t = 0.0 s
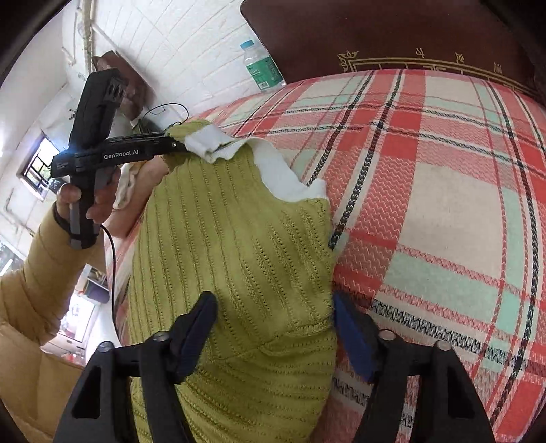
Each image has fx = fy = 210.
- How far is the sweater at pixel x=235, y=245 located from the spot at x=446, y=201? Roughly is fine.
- The 3D distance between the sweater at pixel x=235, y=245 and the spot at x=446, y=201 comes to 14 cm.
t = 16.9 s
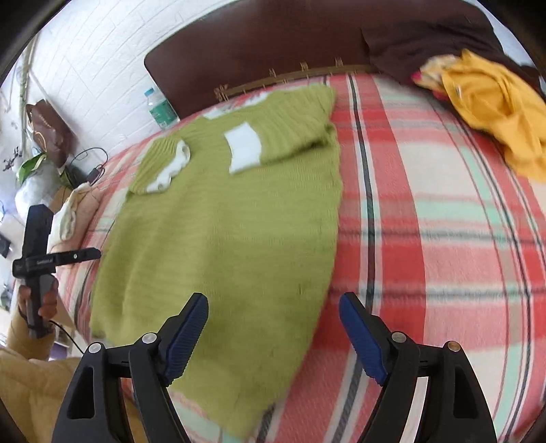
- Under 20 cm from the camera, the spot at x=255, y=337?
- Yes
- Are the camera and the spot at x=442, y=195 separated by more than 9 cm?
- Yes
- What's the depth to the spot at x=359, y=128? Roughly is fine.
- From the viewpoint of this photo, the spot at x=359, y=128 is 22 cm away.
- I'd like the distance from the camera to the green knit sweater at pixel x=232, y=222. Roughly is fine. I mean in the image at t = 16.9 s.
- From the lens, the green knit sweater at pixel x=232, y=222 is about 20 cm away.
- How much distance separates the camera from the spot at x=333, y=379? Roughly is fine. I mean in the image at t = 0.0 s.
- The spot at x=333, y=379 sits 9 cm from the camera.
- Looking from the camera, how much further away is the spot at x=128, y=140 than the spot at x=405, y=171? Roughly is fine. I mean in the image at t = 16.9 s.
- Relative to the spot at x=405, y=171, the spot at x=128, y=140 is further back by 48 cm.
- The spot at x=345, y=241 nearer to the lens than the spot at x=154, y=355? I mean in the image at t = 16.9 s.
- No
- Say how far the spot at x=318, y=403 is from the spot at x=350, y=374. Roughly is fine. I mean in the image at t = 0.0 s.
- Between the spot at x=318, y=403 and the spot at x=350, y=374, the distance is 2 cm.
